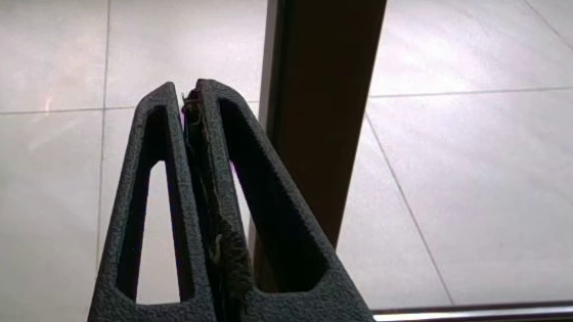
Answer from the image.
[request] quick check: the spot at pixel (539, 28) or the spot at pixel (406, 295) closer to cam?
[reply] the spot at pixel (406, 295)
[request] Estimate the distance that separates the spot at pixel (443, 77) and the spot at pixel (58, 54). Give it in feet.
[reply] 2.9 feet
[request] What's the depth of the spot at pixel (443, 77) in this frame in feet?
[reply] 5.3 feet
